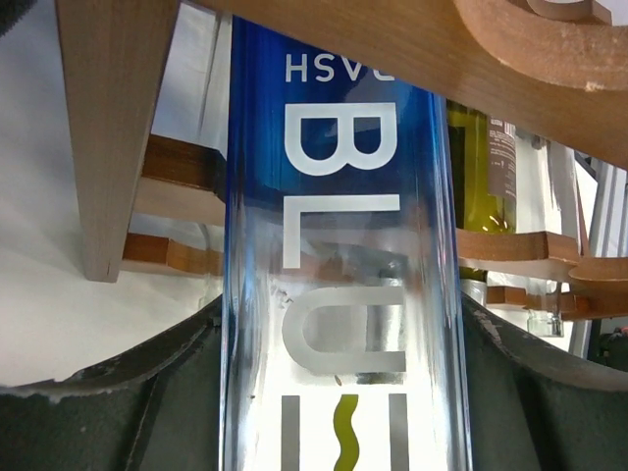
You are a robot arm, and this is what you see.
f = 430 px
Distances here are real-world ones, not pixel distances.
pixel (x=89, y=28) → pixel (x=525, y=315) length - 40 centimeters.
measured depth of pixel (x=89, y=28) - 7 centimeters.
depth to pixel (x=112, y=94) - 8 centimeters.
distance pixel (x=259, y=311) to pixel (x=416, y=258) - 4 centimeters.
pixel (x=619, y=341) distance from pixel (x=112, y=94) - 51 centimeters.
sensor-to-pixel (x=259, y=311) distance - 10 centimeters.
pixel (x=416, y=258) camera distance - 10 centimeters.
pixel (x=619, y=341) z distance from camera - 41 centimeters.
